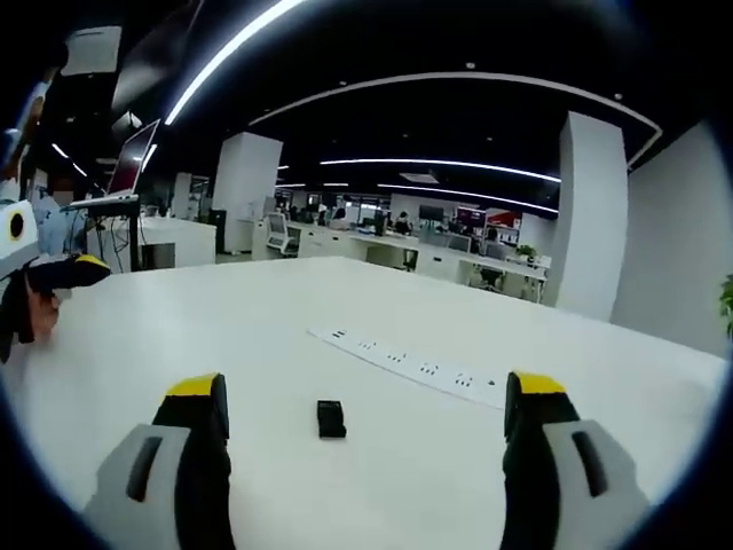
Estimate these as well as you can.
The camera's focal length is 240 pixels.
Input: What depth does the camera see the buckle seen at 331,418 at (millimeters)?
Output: 162 millimeters.
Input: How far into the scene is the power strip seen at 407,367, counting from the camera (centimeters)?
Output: 25.8 centimeters.
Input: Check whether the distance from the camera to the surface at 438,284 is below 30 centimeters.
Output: No.
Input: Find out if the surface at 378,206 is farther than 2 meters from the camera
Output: Yes.
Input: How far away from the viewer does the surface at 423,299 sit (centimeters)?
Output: 53.7 centimeters.
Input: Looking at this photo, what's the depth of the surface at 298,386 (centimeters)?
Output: 19.9 centimeters.
